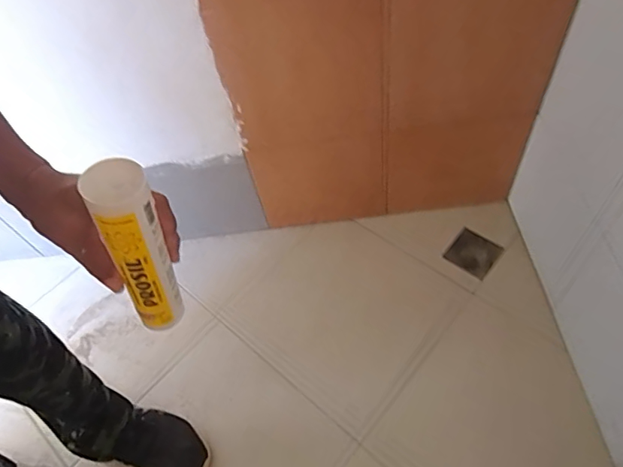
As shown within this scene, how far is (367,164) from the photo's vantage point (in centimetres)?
109.7

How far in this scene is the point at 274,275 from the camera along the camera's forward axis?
123.1 centimetres

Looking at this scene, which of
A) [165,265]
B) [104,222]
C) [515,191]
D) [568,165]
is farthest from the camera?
[515,191]

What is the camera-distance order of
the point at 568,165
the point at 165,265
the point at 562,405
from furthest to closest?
the point at 568,165, the point at 562,405, the point at 165,265

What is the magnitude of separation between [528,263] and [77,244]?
105.4 cm

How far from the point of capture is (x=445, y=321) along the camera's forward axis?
1.103 metres

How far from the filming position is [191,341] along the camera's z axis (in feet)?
3.706

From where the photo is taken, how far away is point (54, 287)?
129.8 cm

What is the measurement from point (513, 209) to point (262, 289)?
687 millimetres

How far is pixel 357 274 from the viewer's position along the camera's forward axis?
1.211m

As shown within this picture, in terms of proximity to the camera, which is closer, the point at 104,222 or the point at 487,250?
the point at 104,222

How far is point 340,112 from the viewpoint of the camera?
0.943m

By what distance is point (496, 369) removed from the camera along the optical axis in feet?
3.305

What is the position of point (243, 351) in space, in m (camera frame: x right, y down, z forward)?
(-0.164, 0.282, 1.100)

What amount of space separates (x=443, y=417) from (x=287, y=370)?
35.3cm

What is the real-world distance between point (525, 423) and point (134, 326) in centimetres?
92.3

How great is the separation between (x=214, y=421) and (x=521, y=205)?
90.7 cm

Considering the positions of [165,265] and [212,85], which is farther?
[212,85]

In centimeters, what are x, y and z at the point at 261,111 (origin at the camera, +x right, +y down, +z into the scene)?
(-10.2, -25.2, 94.8)

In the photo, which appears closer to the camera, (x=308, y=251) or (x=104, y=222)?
(x=104, y=222)

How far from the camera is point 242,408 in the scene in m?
1.033

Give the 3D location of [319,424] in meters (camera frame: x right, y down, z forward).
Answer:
(0.016, 0.407, 0.979)

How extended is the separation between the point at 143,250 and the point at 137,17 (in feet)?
1.591
